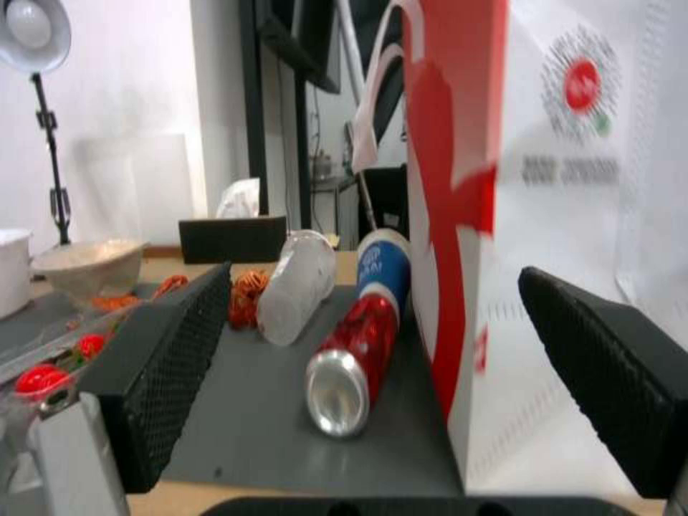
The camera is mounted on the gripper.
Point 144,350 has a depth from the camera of 7.7 centimetres.
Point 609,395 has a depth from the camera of 8.1 centimetres.
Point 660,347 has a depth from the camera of 7.7 centimetres.
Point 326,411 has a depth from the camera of 25.5 centimetres.
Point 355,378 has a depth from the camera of 24.8 centimetres.
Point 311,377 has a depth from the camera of 25.4 centimetres.
